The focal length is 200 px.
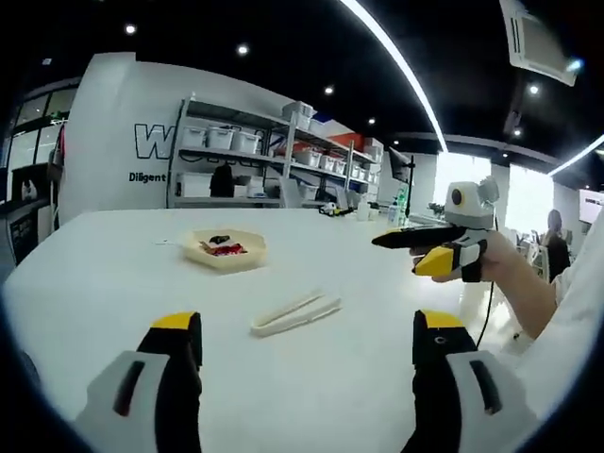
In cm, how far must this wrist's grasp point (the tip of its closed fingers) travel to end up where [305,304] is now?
17.1

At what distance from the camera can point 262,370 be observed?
0.151 m

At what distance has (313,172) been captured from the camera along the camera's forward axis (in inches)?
134.59

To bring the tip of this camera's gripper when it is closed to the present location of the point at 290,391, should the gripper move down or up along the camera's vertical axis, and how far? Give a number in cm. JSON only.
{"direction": "down", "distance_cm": 9.5}

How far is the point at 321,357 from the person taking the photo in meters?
0.179

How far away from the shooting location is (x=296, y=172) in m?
3.430

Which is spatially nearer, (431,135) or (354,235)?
(354,235)

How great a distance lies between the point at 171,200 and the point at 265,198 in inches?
46.74

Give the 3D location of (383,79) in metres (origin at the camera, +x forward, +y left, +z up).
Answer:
(2.385, -1.245, 2.351)

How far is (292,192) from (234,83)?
2093 millimetres

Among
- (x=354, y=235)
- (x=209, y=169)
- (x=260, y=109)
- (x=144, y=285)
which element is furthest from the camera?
(x=260, y=109)

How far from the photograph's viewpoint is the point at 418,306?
0.287 meters

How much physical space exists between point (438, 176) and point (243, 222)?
5487 mm

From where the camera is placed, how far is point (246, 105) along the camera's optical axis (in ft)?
8.422

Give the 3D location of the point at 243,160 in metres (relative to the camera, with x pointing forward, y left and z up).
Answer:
(2.687, 0.901, 0.944)

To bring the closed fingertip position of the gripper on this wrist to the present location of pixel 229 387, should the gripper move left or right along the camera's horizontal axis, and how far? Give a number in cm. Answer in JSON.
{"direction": "left", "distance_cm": 6.4}

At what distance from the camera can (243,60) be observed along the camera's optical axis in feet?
6.591

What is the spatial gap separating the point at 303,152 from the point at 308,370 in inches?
124.66

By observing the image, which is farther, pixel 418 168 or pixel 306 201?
pixel 418 168

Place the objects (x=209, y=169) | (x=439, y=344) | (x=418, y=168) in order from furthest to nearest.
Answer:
(x=418, y=168)
(x=209, y=169)
(x=439, y=344)

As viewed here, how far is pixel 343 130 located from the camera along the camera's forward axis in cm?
415.4

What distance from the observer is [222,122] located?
234.2 cm

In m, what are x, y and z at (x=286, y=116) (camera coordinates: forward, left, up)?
(2.682, 0.298, 1.653)

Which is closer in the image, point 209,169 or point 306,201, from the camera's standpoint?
point 209,169

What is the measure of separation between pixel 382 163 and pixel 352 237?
521.6 cm

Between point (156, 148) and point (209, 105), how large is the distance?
3.001 feet

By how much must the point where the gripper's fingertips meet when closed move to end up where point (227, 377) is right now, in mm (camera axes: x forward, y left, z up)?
(7, 69, -88)
